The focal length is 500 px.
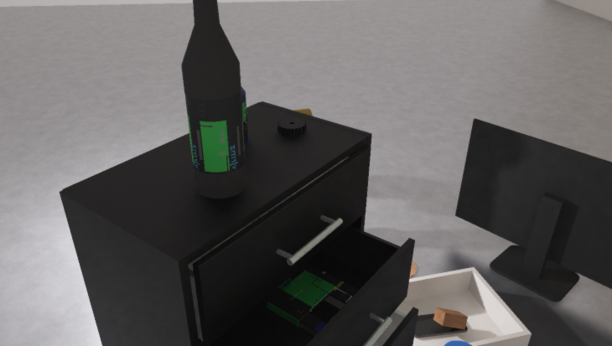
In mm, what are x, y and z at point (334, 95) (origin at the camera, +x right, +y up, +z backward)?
(164, 438, -2875)

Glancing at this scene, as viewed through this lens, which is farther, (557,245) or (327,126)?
(557,245)

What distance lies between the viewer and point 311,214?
31.56 inches

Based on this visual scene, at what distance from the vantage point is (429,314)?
1.385 m

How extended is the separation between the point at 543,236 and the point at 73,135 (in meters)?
2.060

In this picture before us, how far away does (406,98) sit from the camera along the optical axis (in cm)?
284.7

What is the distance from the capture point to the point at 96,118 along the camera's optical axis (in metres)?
2.574

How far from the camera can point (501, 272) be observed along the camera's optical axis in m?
1.544

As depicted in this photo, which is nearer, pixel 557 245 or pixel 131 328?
pixel 131 328

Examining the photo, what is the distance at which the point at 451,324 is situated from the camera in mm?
1302

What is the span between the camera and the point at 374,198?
1927mm

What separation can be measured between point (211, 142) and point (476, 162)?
3.634ft

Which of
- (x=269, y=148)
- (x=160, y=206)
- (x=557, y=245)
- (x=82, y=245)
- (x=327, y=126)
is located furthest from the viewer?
(x=557, y=245)

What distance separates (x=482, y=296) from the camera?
141.6cm

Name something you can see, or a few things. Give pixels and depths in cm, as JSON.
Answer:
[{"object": "monitor", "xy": [557, 213], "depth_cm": 140.8}, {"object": "block", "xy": [450, 318], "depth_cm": 130.0}, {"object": "bottle", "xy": [213, 100], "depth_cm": 64.9}]

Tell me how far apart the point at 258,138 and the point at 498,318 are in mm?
878

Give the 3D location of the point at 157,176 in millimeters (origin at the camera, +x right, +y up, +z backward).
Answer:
(-231, -5, -776)

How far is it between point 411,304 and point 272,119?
753 millimetres
